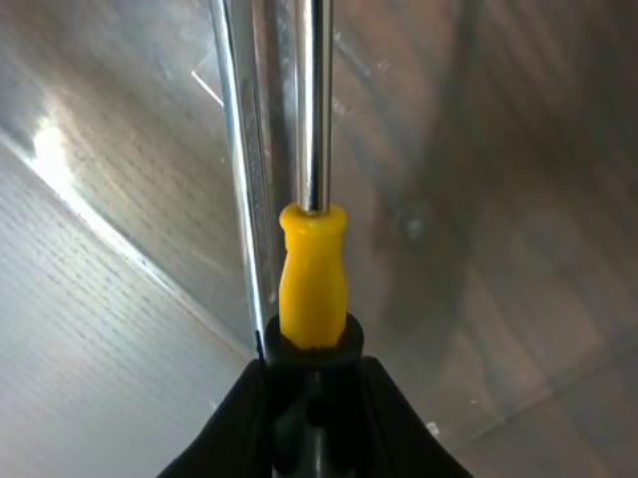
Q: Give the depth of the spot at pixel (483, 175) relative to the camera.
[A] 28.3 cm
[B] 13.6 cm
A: [B] 13.6 cm
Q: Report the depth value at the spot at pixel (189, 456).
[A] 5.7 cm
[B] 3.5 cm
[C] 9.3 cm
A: [A] 5.7 cm
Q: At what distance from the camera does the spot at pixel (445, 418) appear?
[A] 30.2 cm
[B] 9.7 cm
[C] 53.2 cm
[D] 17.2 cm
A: [D] 17.2 cm
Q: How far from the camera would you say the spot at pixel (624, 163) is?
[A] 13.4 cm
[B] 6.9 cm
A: [A] 13.4 cm
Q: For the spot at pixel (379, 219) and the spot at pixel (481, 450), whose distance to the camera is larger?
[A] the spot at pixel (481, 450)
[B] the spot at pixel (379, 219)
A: [A] the spot at pixel (481, 450)
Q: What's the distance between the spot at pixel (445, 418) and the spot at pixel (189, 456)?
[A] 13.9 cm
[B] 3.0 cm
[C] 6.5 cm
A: [A] 13.9 cm
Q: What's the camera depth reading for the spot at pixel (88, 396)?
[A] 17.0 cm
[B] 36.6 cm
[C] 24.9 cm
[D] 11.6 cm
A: [A] 17.0 cm
